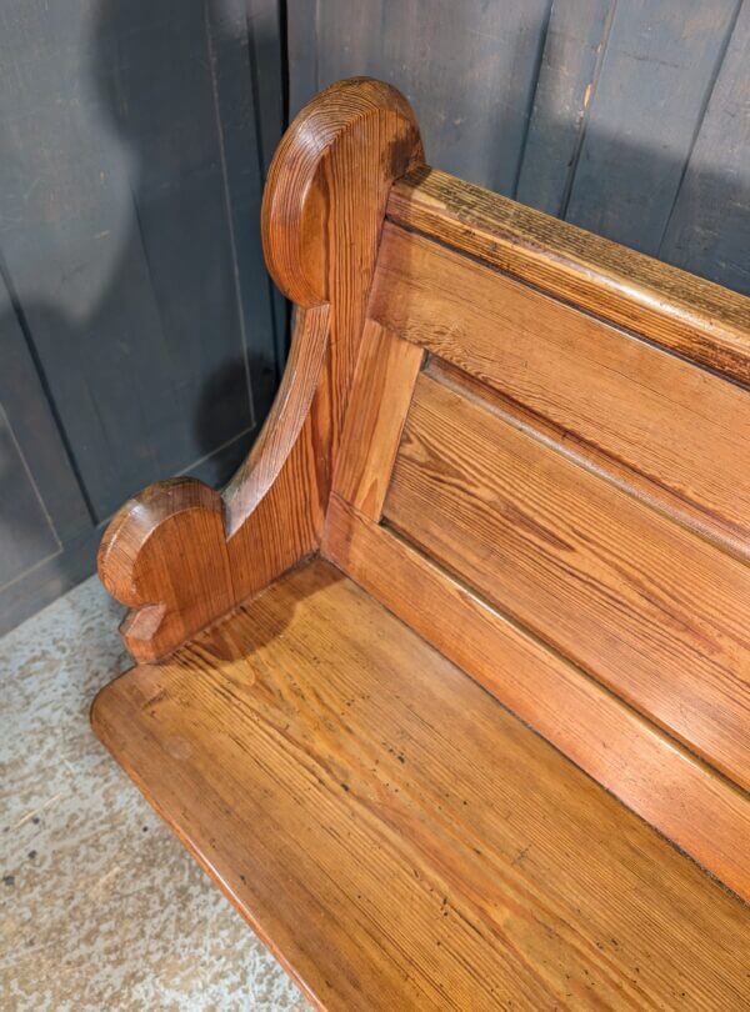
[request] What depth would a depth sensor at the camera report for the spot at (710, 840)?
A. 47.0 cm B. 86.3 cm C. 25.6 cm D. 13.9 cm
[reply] B
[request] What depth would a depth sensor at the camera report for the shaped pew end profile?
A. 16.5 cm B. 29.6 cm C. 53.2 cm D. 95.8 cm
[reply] D
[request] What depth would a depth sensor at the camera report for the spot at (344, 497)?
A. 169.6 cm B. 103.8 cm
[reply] B
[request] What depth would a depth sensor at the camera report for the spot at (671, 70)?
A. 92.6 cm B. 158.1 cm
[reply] A
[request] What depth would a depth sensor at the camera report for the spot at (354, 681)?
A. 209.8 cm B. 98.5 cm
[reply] B
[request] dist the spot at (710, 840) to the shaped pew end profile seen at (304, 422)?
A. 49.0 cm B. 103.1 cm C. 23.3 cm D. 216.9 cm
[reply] A
